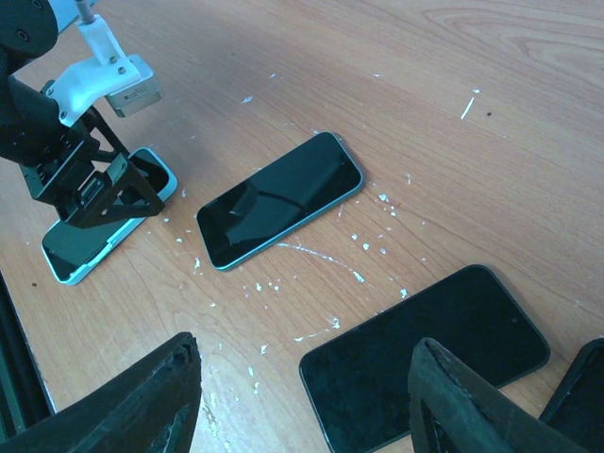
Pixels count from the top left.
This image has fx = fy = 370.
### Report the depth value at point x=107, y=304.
339 mm

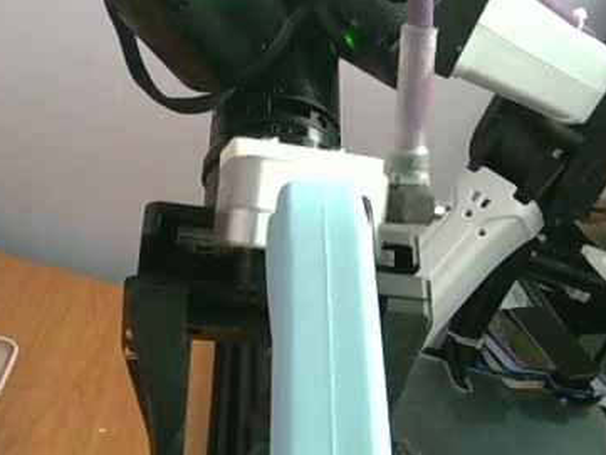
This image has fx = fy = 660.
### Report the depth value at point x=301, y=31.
275 mm

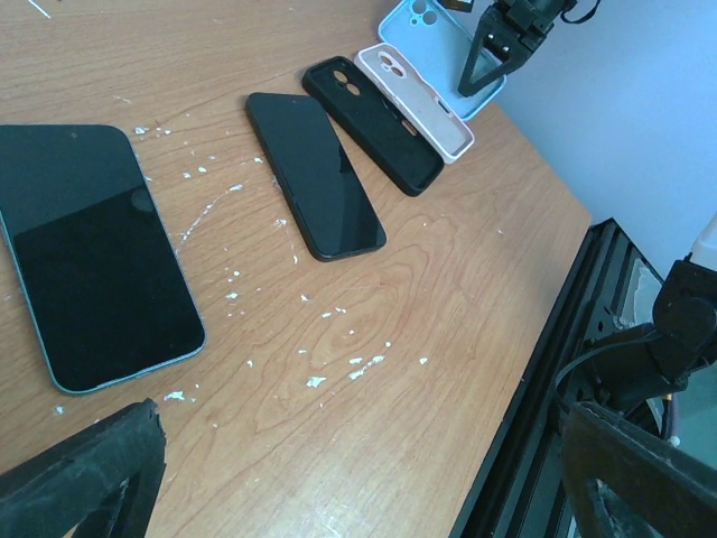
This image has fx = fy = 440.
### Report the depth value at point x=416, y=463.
277 mm

